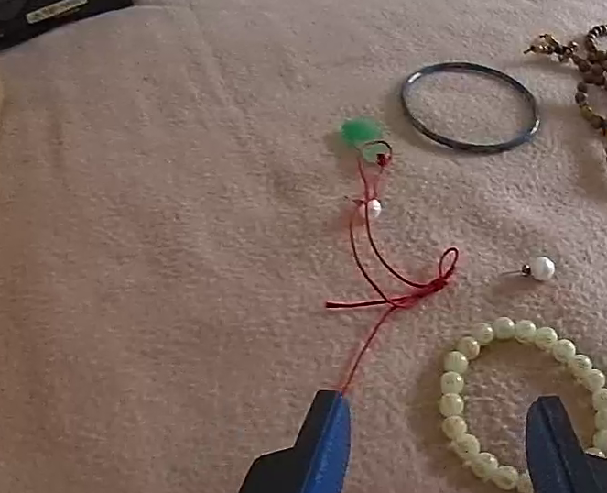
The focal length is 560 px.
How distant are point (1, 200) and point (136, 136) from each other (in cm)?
7.6

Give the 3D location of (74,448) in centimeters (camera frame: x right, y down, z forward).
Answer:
(-7.9, 6.4, 16.9)

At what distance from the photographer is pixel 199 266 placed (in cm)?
21.3

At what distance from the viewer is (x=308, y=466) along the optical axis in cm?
9.1

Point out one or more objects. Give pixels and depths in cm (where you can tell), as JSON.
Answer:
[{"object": "dark bangle", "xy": [472, 140]}, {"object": "green pendant", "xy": [381, 257], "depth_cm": 20.3}, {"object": "pale bead bracelet", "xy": [504, 330]}, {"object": "loose pearl", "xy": [541, 268], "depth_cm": 19.4}]

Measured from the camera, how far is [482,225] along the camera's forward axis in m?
0.22

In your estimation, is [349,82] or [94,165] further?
[349,82]

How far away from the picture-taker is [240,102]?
0.28 metres

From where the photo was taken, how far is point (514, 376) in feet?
0.57

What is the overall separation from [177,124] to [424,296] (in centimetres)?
15.3

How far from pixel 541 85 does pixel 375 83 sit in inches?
3.58

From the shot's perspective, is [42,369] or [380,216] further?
[380,216]

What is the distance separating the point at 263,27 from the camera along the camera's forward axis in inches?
13.21

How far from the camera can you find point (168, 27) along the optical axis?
0.35 metres

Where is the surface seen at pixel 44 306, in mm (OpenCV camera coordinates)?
(-104, 22, 207)

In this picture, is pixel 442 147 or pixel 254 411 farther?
pixel 442 147

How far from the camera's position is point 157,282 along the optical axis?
210 mm

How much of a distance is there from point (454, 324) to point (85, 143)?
7.90 inches
